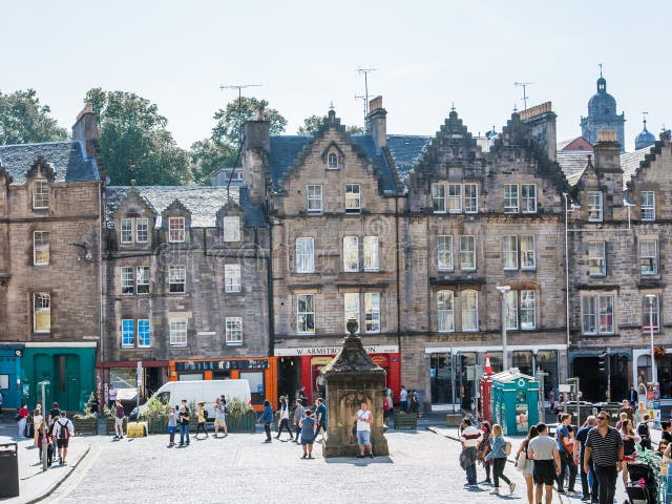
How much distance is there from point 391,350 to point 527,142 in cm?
1193

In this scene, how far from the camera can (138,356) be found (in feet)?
188

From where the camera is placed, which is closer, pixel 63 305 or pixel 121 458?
pixel 121 458

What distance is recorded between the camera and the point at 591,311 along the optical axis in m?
60.0

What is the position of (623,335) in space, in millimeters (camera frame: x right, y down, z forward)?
(13780, 4005, 59997)

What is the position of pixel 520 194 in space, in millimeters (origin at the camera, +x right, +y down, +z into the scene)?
(8782, -2729, 59445)

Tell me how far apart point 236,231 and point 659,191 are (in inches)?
809

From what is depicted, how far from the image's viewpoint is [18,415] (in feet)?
183

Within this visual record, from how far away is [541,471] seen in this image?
2477 centimetres

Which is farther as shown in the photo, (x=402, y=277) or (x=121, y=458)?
(x=402, y=277)

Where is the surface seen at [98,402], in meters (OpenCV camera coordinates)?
(-10.74, 6.81, 56.04)

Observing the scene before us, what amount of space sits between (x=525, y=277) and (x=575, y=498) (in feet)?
106

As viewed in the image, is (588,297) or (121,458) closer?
(121,458)

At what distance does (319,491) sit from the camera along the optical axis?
2943 cm

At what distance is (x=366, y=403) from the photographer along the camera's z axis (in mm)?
36996

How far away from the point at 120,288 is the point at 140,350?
302cm

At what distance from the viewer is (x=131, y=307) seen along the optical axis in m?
57.5

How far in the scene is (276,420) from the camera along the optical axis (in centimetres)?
5198

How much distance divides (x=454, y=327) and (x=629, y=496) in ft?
111

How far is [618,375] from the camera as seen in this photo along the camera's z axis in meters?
60.3

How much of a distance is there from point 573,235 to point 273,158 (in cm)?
1489
